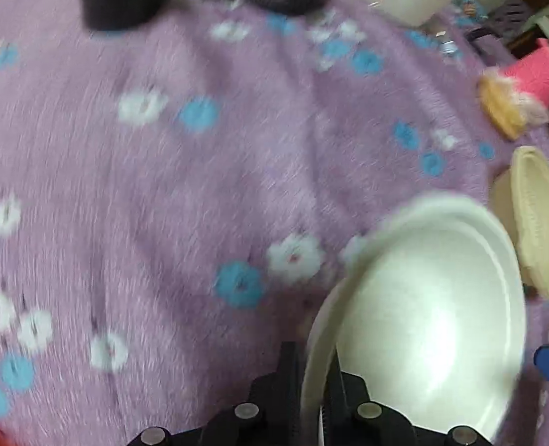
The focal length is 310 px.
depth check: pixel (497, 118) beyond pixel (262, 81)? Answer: yes
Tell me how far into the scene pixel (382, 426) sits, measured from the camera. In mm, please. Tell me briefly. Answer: The depth of pixel (382, 426) is 61 millimeters.
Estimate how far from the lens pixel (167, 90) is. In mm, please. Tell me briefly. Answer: Pixel (167, 90) is at a depth of 155 millimeters.
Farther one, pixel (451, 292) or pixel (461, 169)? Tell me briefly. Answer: As for pixel (451, 292) and pixel (461, 169), the farther away is pixel (461, 169).
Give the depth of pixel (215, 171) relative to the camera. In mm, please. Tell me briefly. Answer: Looking through the camera, pixel (215, 171) is about 151 millimeters away.
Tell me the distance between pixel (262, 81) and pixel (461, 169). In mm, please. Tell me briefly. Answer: The distance from pixel (262, 81) to pixel (461, 169) is 174 millimeters.
